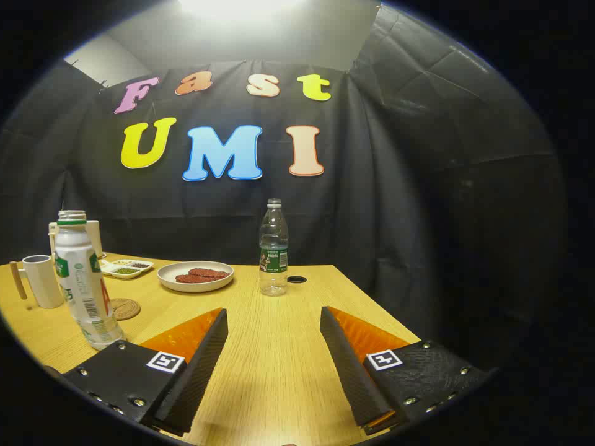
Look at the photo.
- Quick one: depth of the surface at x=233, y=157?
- 77 centimetres
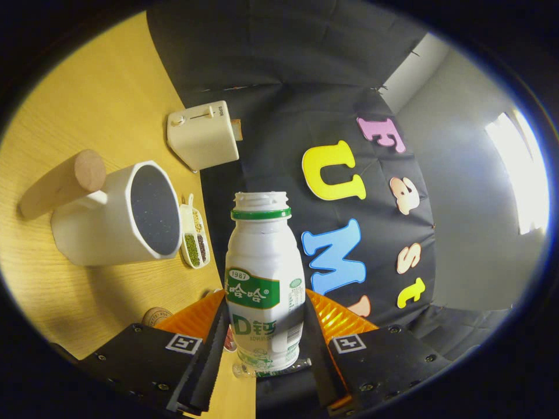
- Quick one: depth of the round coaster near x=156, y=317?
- 20 centimetres
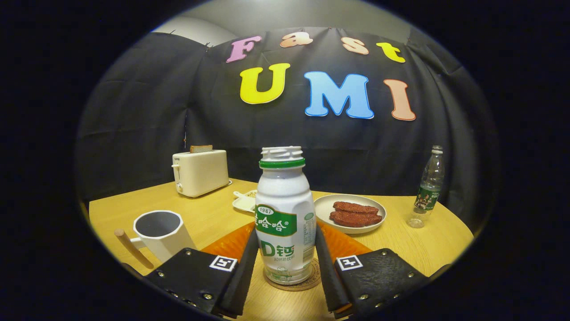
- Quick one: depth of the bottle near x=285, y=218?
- 10 centimetres
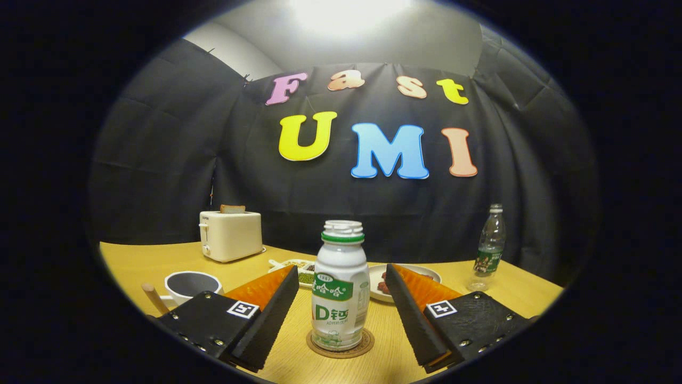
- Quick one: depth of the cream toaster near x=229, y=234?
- 47 centimetres
